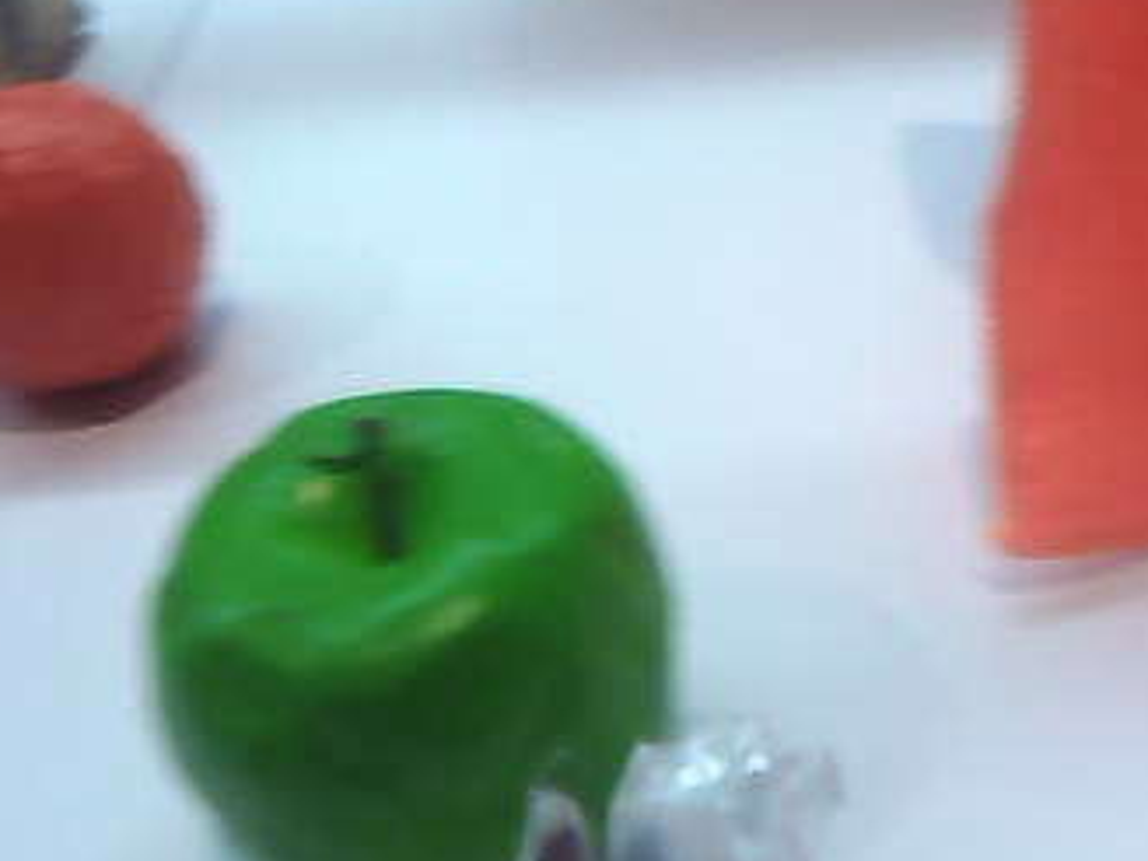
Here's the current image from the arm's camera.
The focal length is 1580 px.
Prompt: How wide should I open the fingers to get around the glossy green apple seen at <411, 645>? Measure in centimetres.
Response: 7.6

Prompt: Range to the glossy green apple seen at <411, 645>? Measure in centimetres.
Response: 21.6

